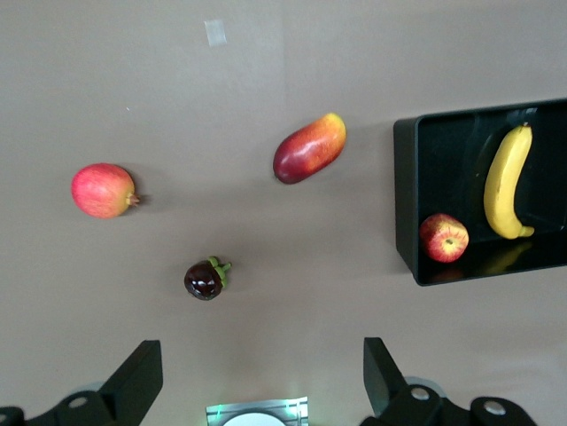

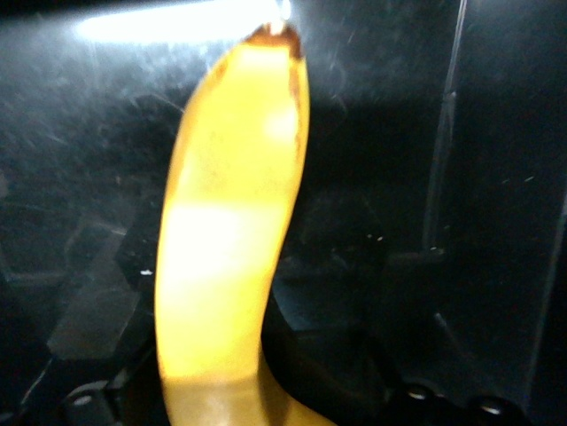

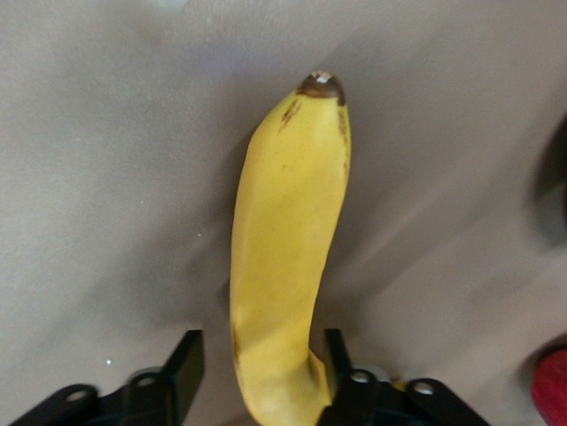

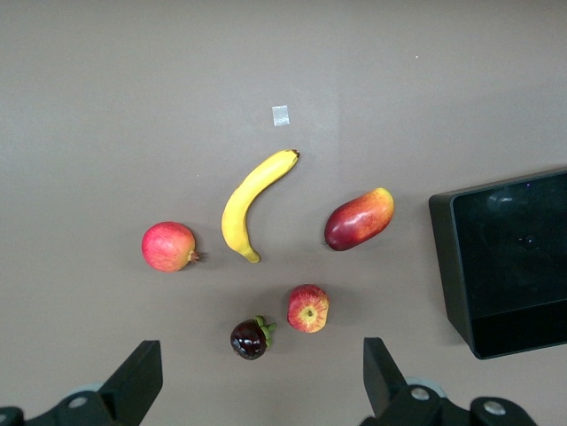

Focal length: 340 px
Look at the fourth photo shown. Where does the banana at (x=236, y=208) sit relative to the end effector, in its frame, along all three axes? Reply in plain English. You'd move 6.5 cm to the left, 4.4 cm up and 36.3 cm forward.
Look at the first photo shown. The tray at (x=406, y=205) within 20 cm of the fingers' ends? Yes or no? no
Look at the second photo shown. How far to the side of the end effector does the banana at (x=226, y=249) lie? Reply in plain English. 0.7 cm to the left, more or less.
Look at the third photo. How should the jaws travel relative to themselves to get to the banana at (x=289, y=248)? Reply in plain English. The fingertips need to go 1.1 cm to the right, 5.6 cm up and 4.6 cm back.
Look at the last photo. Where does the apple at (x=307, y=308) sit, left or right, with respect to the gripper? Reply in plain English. Right, no doubt.
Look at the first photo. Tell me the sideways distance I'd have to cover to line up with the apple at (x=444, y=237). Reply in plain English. 24.7 cm to the right to line up with the apple at (x=444, y=237).
